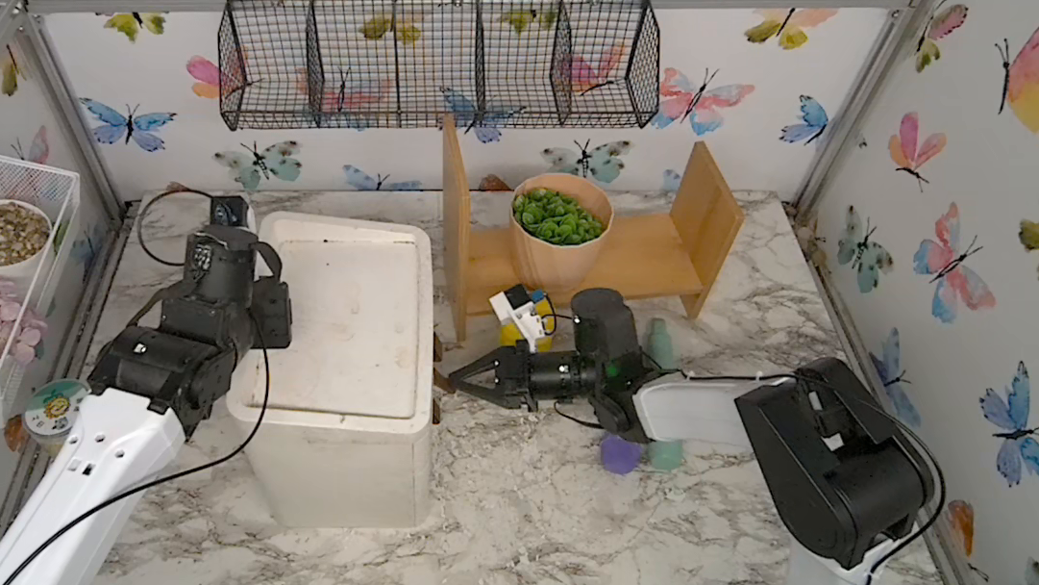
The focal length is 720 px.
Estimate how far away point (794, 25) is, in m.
1.020
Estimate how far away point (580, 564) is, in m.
0.863
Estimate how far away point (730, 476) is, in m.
0.931
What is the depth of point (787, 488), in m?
0.532
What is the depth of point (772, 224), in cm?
120.7
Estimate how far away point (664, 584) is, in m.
0.851
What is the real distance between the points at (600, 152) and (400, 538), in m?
0.703
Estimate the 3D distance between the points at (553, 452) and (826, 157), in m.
0.675
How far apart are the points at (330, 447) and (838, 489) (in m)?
0.437
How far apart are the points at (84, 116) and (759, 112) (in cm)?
104.7
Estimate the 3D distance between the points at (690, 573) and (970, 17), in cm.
76.2
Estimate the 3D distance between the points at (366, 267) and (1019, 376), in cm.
74.7
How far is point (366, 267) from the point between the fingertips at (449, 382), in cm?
17.2
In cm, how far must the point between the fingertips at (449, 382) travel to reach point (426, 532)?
18.8
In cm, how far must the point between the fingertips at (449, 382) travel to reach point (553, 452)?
19.1
